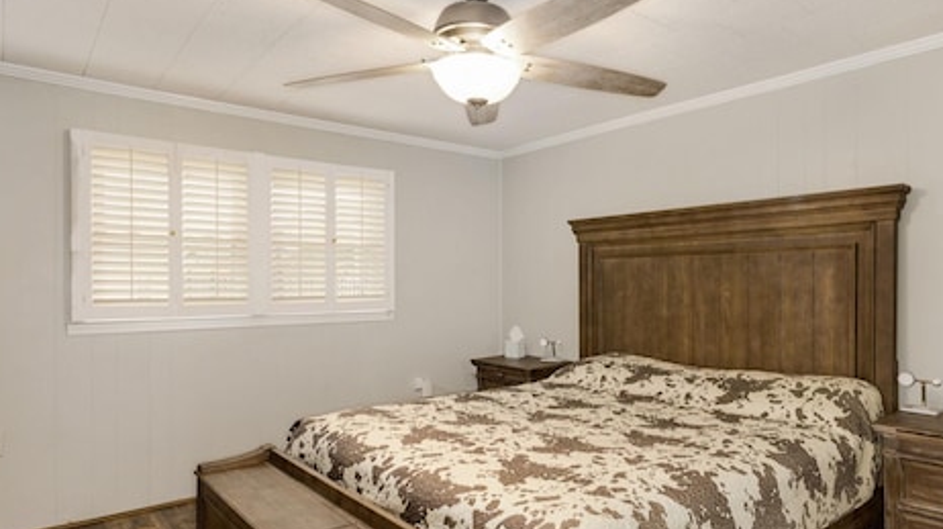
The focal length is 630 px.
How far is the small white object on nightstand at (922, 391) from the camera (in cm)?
304.5
